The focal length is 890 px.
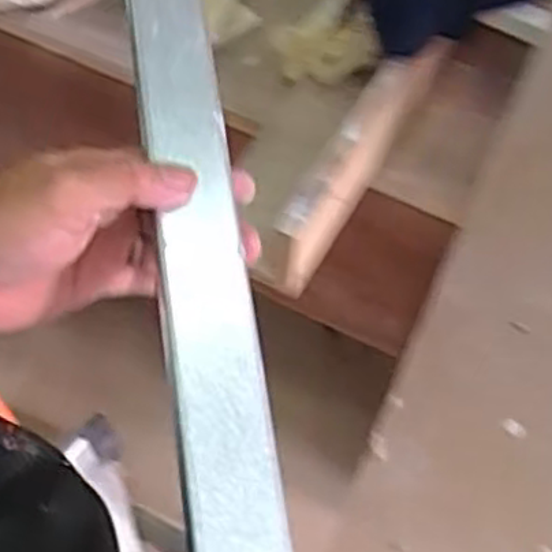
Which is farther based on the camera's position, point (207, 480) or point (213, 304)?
point (213, 304)

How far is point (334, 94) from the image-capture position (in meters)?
0.891

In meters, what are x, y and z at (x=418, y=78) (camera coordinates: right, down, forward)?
(0.129, -0.179, 0.808)

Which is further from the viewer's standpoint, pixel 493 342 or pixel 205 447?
pixel 493 342

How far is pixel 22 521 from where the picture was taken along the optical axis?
39.7 centimetres

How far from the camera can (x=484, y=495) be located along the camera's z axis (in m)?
0.965

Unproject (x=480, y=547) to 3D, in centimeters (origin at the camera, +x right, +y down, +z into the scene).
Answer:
(23.0, 30.5, 100.5)

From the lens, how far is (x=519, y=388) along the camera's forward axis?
892 millimetres

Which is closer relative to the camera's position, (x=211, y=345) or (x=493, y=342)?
(x=211, y=345)

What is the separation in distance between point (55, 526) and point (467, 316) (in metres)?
0.564

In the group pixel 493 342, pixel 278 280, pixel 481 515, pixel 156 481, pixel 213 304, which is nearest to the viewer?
pixel 213 304

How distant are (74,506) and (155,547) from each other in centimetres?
104.3

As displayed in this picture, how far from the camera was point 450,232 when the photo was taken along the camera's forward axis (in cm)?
85.3

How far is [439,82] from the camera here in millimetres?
932

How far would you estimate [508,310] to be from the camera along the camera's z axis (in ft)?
2.813

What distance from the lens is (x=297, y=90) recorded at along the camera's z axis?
2.962 ft

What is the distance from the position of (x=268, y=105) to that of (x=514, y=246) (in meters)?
0.283

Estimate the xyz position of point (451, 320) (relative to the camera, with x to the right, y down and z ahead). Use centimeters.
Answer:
(17.4, 4.4, 88.8)

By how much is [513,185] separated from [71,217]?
21.16 inches

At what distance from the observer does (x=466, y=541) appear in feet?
3.317

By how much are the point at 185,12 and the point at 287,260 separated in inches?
13.39

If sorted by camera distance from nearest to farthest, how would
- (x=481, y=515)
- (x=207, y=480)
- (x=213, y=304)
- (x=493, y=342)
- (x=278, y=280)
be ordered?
(x=207, y=480)
(x=213, y=304)
(x=278, y=280)
(x=493, y=342)
(x=481, y=515)

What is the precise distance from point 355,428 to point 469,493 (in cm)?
67.7
